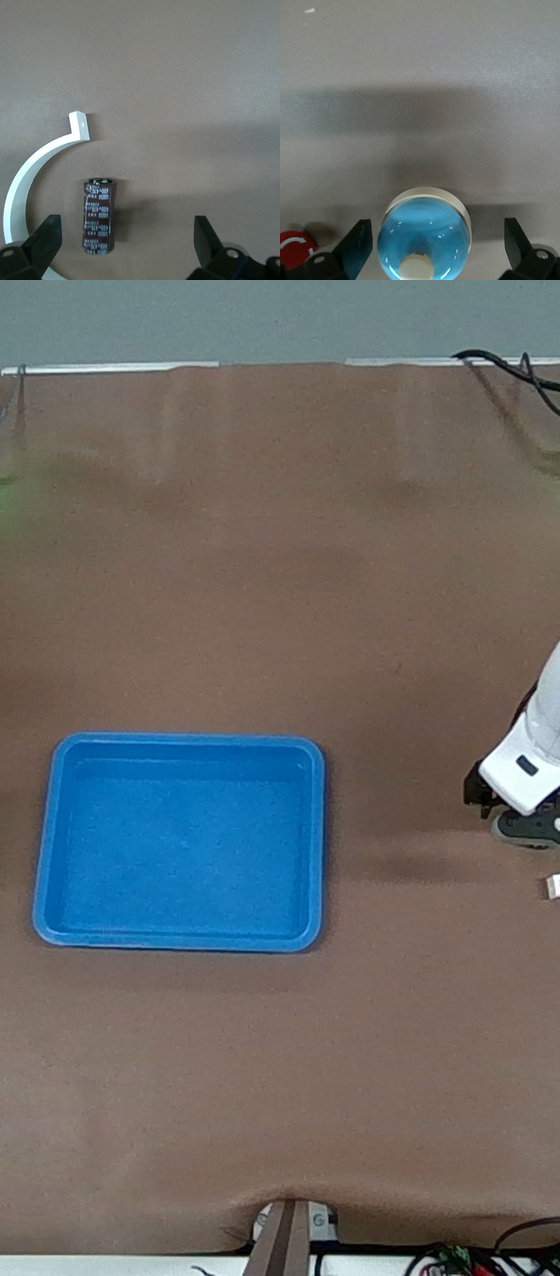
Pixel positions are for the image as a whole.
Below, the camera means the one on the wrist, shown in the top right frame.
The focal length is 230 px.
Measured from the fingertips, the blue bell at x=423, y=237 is 38 millimeters away.
